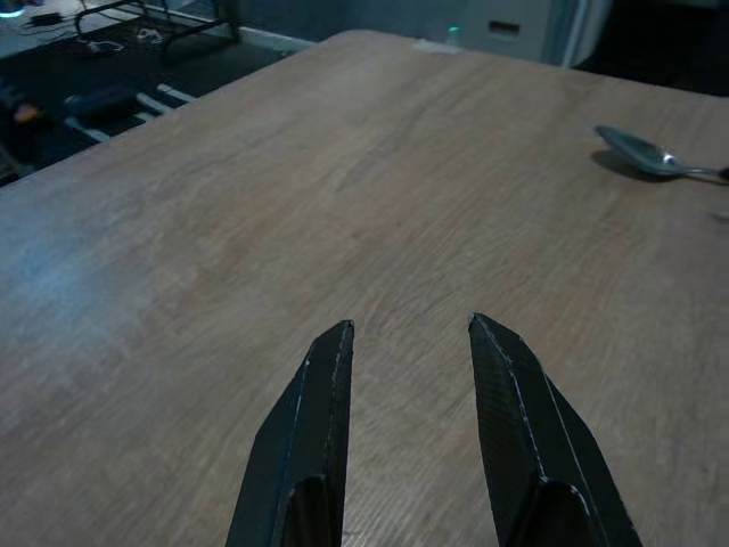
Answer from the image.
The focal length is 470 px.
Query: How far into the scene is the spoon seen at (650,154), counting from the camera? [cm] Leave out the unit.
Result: 31.6
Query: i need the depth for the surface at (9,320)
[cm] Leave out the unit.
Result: 22.7
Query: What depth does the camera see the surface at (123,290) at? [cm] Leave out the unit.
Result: 24.1
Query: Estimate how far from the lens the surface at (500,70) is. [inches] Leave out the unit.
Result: 18.0
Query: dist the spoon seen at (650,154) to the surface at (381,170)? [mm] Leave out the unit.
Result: 184
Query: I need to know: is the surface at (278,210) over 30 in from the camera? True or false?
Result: False
